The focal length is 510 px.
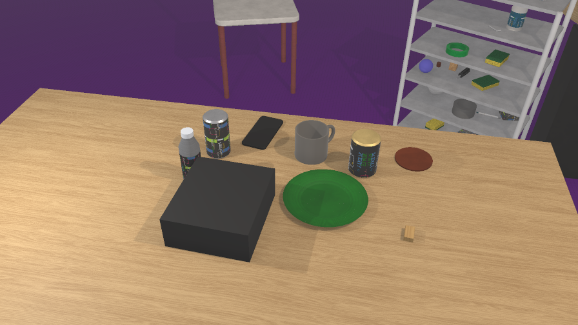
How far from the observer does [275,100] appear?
285.3 centimetres

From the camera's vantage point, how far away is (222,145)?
135.1cm

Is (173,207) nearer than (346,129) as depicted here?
Yes

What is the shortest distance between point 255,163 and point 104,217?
1.324 ft

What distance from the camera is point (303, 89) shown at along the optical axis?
2.96 m

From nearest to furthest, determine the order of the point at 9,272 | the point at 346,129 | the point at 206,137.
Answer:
1. the point at 9,272
2. the point at 206,137
3. the point at 346,129

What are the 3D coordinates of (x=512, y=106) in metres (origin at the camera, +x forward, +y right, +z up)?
(2.241, 0.986, 0.249)

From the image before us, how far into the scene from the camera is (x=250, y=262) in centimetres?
109.8

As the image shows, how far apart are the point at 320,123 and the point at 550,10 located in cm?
114.6

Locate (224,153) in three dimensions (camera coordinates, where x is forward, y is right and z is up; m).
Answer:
(1.370, -0.175, 0.023)

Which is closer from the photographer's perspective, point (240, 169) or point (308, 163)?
point (240, 169)

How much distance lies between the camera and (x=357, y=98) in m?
2.88

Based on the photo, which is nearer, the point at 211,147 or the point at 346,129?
the point at 211,147

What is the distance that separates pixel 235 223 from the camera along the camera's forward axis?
107.0 centimetres

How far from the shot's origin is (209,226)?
1062 mm

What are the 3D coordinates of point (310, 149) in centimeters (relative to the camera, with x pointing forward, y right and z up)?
(132.9, 5.7, 3.5)

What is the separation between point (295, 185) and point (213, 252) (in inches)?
11.26

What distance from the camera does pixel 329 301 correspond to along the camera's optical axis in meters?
1.02

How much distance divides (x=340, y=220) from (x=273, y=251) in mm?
176

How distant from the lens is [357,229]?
3.863 ft

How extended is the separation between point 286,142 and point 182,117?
0.34 meters

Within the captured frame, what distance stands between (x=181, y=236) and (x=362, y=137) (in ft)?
1.65

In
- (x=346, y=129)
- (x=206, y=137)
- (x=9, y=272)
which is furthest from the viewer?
(x=346, y=129)
